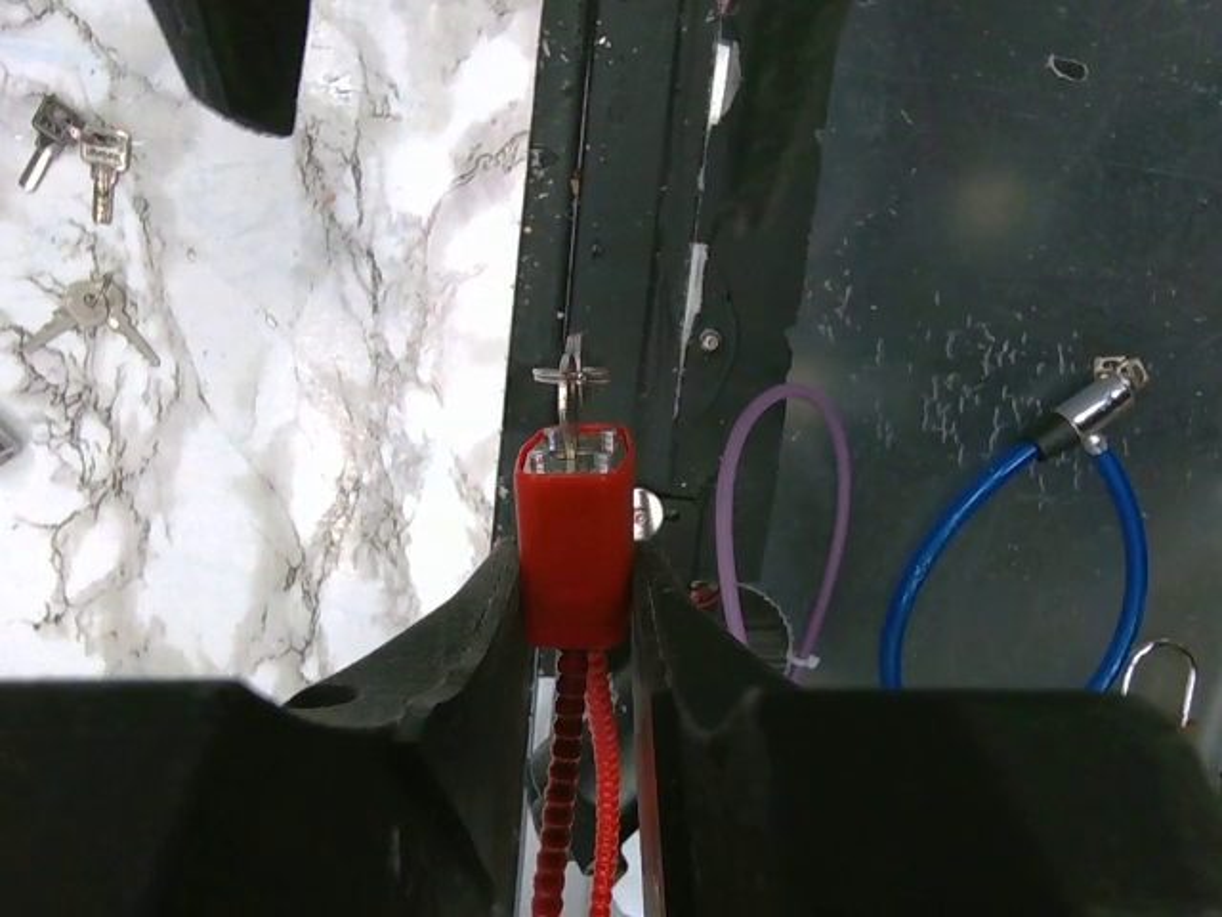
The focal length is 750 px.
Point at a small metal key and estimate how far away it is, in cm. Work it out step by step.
Pixel: (104, 144)
Edges: (105, 128), (105, 222)
Apparent span = 222 - 128 = 94 px
True span ≈ 4.0 cm
Depth = focal length * true span / apparent span = 750 * 4.0 / 94 = 31.9 cm
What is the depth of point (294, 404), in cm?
36.7
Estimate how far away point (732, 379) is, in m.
0.40
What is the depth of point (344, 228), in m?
0.35
